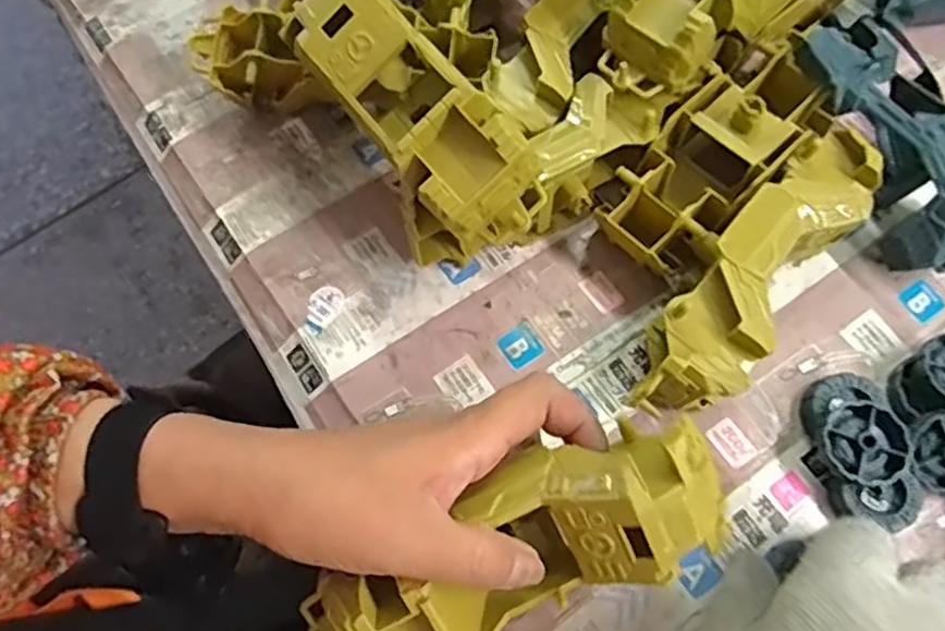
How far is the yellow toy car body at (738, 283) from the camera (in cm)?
36.2
